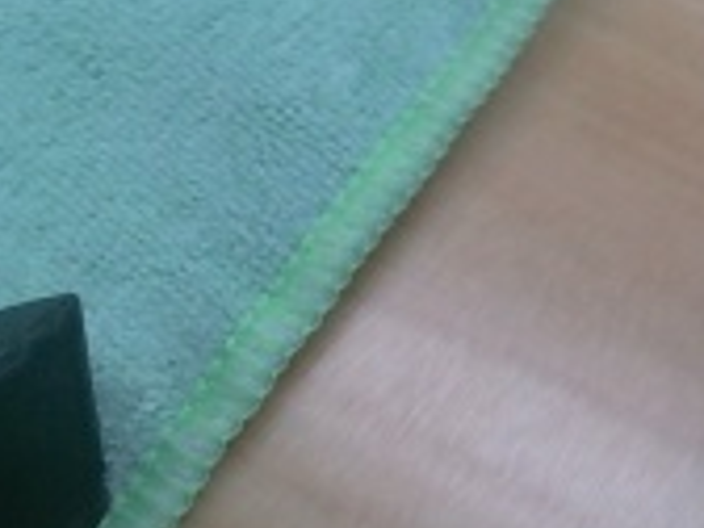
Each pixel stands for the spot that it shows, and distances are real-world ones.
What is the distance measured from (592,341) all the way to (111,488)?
0.056 metres

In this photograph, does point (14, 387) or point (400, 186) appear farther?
point (400, 186)

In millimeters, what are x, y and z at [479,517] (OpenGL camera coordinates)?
(14, -28, -98)

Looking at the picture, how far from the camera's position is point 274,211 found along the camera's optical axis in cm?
9.8

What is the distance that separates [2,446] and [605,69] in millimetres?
87

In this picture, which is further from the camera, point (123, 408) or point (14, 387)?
point (123, 408)

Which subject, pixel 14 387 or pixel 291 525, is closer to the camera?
pixel 14 387

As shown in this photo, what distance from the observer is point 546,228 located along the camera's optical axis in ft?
0.364

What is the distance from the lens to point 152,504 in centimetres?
9.9

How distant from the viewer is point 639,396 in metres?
0.102

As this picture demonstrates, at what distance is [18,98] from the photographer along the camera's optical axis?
103mm

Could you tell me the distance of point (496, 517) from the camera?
9.8cm

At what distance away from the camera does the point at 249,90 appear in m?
0.103

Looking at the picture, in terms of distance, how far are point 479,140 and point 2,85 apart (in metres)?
0.055

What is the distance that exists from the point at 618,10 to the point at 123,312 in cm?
7.8

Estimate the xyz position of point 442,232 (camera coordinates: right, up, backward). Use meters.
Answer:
(0.011, 0.004, -0.111)

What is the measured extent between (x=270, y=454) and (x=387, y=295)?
23 millimetres

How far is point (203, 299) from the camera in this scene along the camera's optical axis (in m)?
0.094

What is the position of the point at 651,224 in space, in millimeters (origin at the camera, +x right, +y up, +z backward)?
(38, 5, -111)

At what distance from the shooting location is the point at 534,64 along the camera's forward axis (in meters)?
0.117
